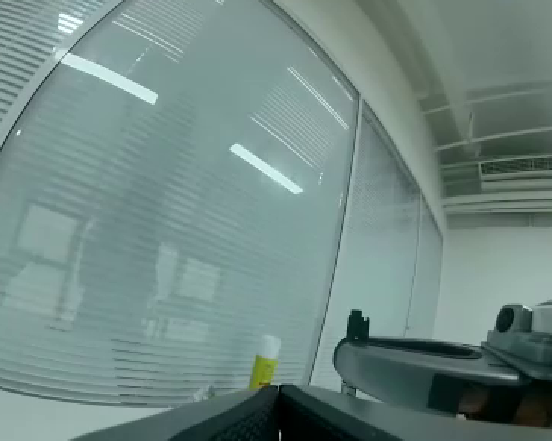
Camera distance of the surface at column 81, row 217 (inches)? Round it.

16 in

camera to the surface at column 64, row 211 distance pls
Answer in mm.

382 mm

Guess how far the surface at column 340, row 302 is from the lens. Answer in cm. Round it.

93 cm

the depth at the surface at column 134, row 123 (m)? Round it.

0.51 m

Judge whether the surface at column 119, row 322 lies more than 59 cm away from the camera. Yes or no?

no

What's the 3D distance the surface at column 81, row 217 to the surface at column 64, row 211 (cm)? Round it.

4 cm

